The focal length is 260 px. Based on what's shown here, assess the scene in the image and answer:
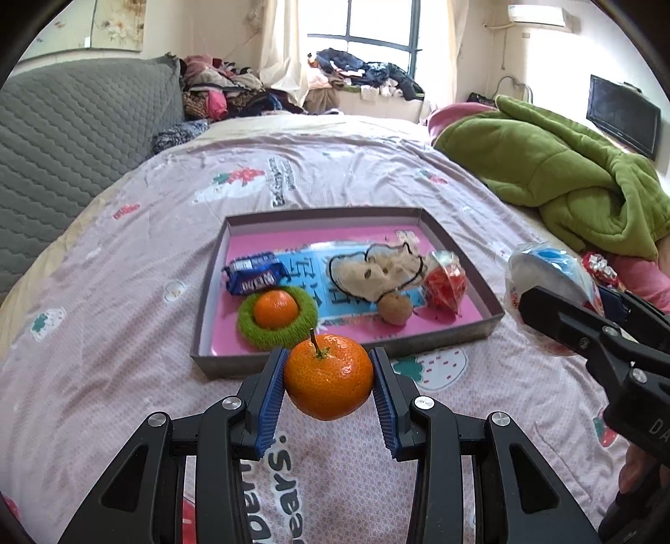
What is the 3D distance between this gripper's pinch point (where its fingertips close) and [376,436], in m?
0.09

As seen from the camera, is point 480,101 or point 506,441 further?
point 480,101

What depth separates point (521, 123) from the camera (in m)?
0.46

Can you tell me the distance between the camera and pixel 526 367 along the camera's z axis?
0.675ft

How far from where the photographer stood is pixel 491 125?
529mm

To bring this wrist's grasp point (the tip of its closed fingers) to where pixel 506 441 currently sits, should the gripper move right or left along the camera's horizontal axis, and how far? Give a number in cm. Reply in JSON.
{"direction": "right", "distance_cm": 5.1}

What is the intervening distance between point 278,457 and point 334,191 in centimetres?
43.7

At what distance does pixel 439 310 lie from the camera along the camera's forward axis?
0.26 m

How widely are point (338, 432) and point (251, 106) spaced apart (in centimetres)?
193.3

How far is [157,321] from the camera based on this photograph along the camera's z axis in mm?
228

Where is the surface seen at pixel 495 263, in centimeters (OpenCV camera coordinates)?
(24.9, -3.6, 33.5)

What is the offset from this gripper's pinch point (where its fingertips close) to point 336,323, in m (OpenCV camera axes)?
(0.005, 0.000, 0.117)

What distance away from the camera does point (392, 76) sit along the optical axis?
203.1 centimetres

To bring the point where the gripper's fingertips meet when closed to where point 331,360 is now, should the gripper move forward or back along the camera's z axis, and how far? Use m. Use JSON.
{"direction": "back", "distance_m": 0.031}

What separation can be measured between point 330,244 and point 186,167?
0.51 metres

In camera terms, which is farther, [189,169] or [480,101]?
[480,101]

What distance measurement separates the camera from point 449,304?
0.24 metres

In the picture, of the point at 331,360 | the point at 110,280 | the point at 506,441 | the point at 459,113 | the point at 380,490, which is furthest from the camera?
the point at 459,113

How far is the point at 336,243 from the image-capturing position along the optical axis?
34.3cm

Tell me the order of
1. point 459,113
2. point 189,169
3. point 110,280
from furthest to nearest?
point 459,113 → point 189,169 → point 110,280

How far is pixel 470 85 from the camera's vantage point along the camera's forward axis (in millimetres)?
1995

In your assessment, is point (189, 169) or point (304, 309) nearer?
point (304, 309)

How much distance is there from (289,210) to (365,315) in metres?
0.19

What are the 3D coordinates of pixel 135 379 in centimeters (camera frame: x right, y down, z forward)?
(-18.5, 8.7, 18.0)

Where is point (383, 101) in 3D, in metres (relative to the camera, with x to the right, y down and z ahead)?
(0.565, -1.994, 2.206)

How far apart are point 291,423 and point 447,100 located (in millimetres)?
2979

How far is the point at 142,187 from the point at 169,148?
1.994 ft
